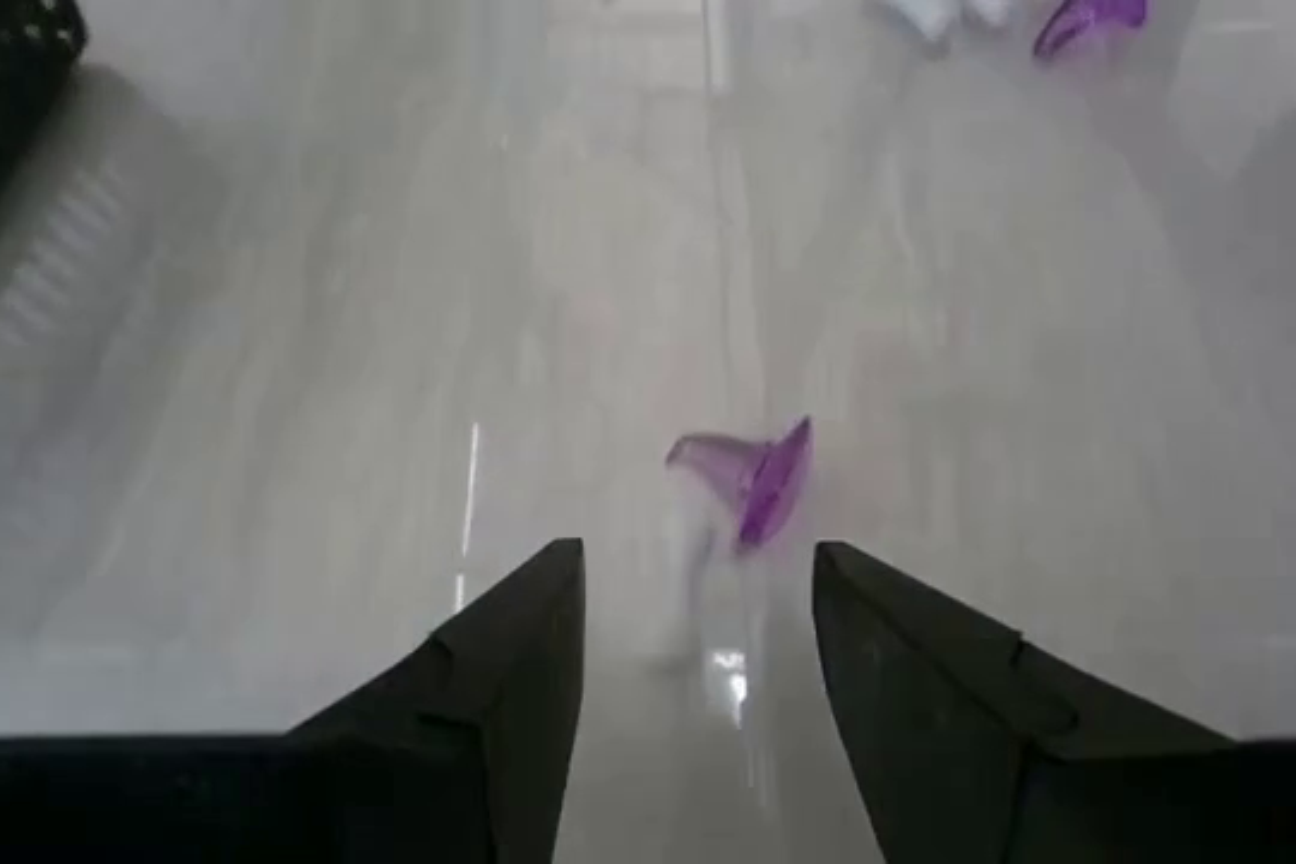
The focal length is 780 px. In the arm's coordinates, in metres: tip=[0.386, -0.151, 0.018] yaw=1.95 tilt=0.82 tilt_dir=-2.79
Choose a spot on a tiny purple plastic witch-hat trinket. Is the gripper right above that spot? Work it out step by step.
Tiny purple plastic witch-hat trinket: pixel (750, 481)
Where the gripper would land: (691, 608)
Offset right in the image ~ 0.011 m
Offset up in the image ~ 0.022 m
Image right, in the arm's axes = (cos(yaw), sin(yaw)) = (cos(1.95), sin(1.95)) = (-0.370, 0.929)
Image up, in the arm's axes = (-sin(yaw), cos(yaw)) = (-0.929, -0.370)
Move = offset right * image right + offset up * image up = 0.011 * (-0.370, 0.929) + 0.022 * (-0.929, -0.370) = (-0.025, 0.002) m
Goal = tip + move = (0.386, -0.151) + (-0.025, 0.002) = (0.361, -0.149) m
Length of the move = sqrt((-0.025)**2 + 0.002**2) = 0.025 m
Lined up (within 0.02 m)? 0.025 >= 0.02, so no
